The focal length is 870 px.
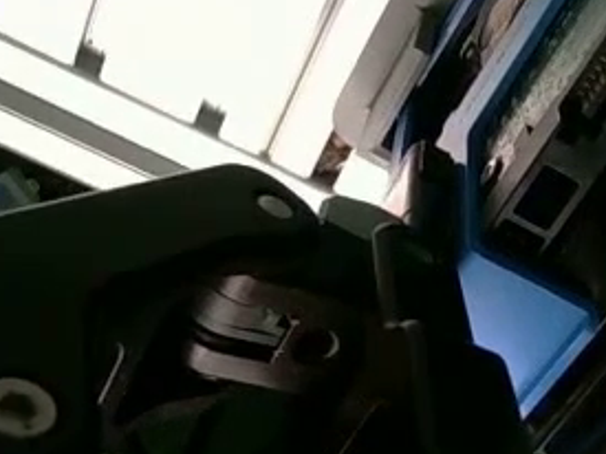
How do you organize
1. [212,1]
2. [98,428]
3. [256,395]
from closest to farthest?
[98,428] → [256,395] → [212,1]

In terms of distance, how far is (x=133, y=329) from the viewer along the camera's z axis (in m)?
0.096

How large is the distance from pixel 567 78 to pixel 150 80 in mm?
186

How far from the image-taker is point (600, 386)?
0.125 meters

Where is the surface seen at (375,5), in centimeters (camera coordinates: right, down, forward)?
(2.2, -6.5, 26.1)

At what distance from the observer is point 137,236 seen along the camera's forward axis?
0.318 ft

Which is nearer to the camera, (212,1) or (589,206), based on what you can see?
(589,206)

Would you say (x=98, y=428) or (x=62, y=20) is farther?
(x=62, y=20)

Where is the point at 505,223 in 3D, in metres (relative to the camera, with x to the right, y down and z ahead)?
(0.029, -0.001, 0.123)

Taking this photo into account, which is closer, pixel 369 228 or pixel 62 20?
pixel 369 228

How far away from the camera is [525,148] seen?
0.411 feet

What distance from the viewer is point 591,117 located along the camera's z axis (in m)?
0.115

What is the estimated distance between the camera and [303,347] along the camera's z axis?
110mm

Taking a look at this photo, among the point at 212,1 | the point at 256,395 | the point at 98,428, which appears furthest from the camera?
the point at 212,1

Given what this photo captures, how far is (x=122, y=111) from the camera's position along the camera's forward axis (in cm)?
29.0

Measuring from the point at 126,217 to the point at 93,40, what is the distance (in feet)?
0.643

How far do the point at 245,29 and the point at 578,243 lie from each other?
0.171m

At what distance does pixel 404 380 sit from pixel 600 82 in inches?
2.06

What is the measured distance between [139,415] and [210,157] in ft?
0.649

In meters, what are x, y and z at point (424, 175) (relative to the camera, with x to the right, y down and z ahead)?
(0.020, -0.009, 0.145)

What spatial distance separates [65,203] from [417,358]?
0.135 feet

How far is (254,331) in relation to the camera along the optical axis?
0.353 ft

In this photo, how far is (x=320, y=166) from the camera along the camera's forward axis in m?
0.288
